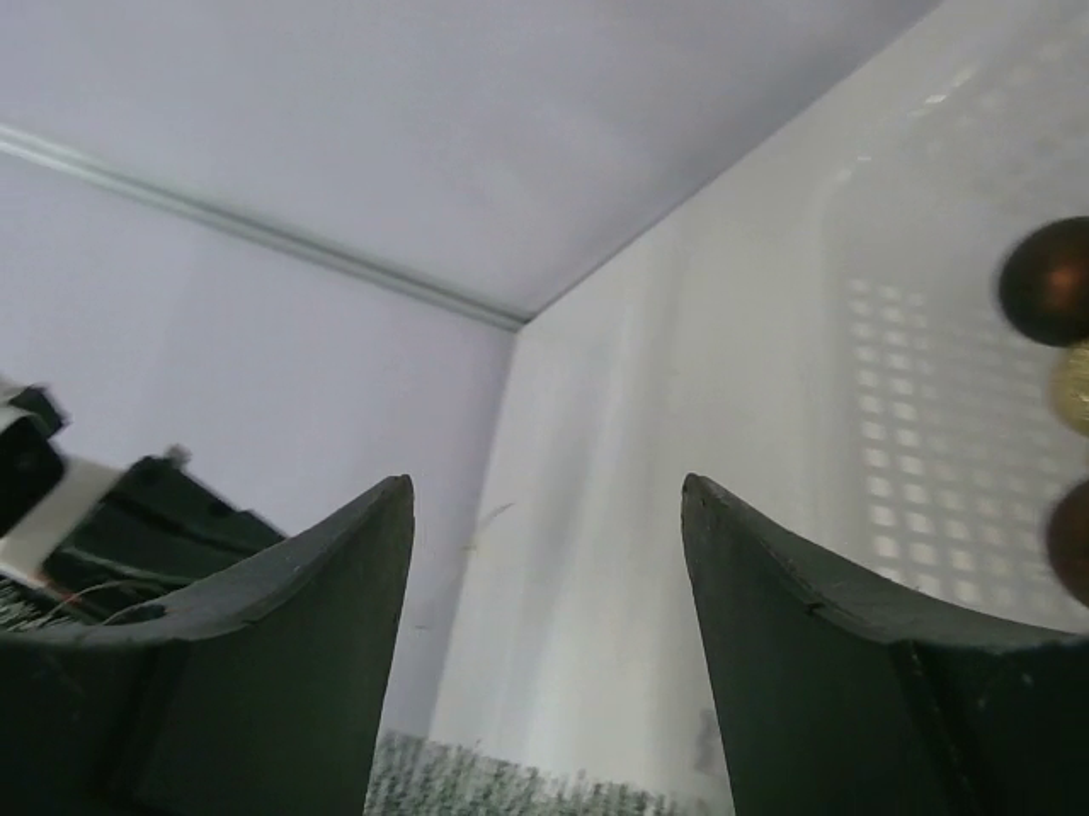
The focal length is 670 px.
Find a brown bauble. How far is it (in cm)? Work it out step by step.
Pixel: (1045, 271)
Edges: (1043, 228), (1043, 342)
Size in pixels = 342 - 228 = 114 px
Real size ~ 4.1 cm
Distance = focal length * real size / size in pixels = 670 * 4.1 / 114 = 24.1 cm
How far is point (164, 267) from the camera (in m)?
0.860
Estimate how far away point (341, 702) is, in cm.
9.8
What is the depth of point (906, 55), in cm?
40.7
